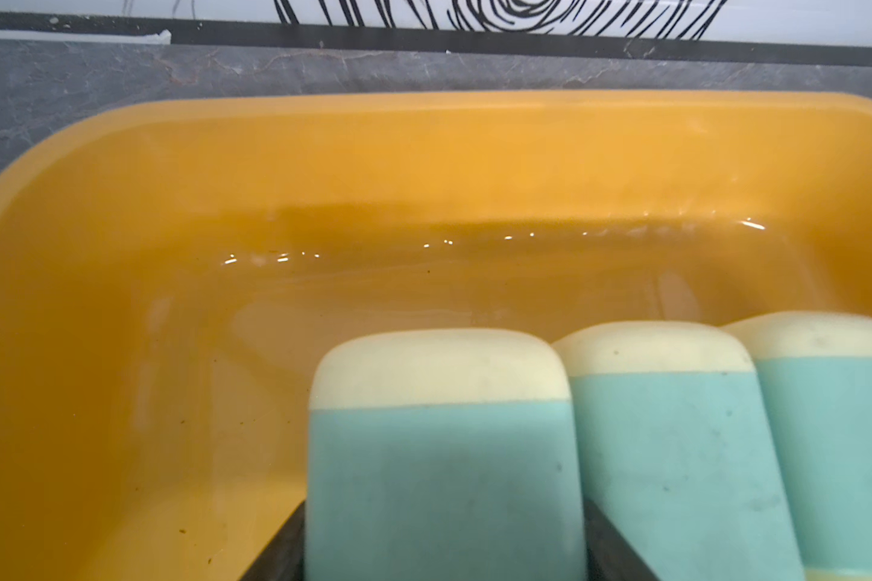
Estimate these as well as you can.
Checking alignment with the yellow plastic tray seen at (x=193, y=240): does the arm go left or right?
Left
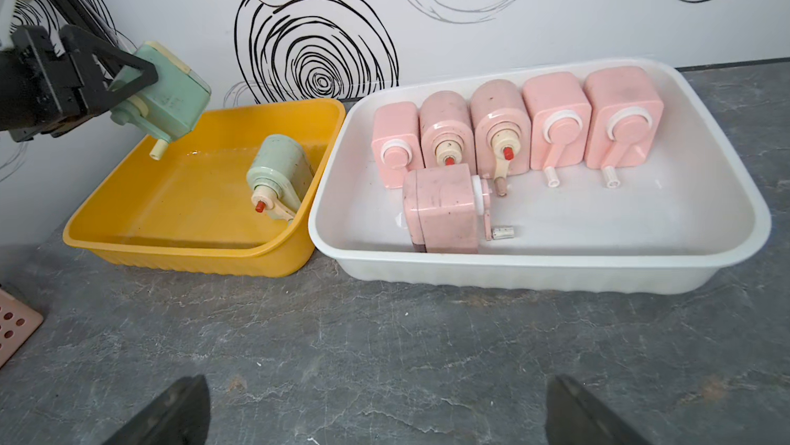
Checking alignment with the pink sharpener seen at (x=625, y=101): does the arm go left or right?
Right
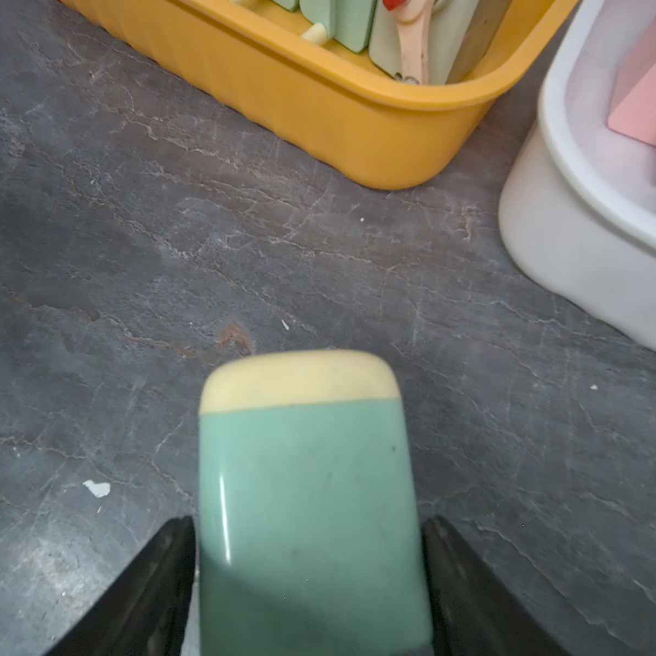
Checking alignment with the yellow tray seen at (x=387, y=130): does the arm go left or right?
Right
